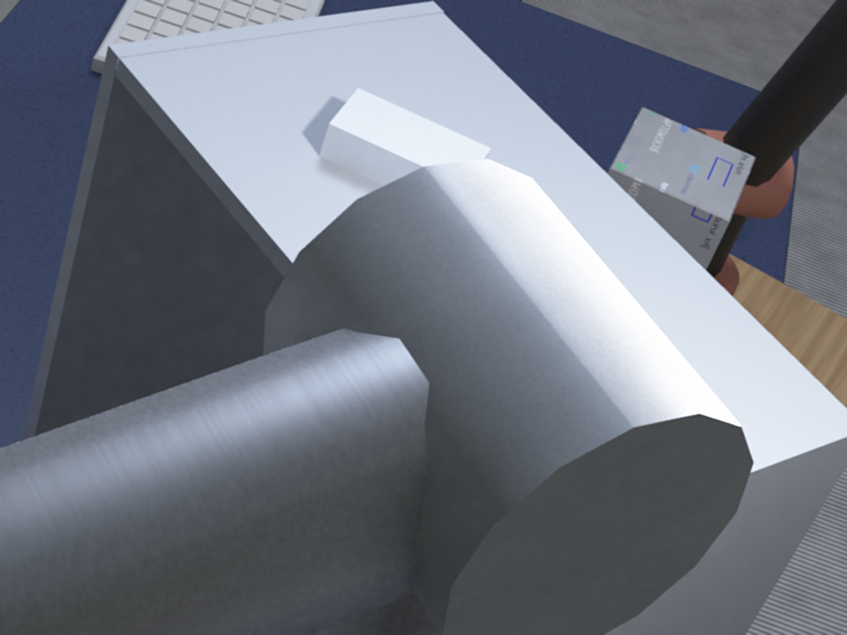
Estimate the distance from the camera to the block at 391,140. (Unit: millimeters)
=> 839 mm.
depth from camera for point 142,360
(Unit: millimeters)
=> 1018 mm.
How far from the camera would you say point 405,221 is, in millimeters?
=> 372 mm.
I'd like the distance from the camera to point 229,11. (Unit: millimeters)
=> 1388 mm.
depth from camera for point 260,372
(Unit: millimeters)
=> 355 mm.
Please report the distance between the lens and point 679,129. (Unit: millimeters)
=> 1086 mm.
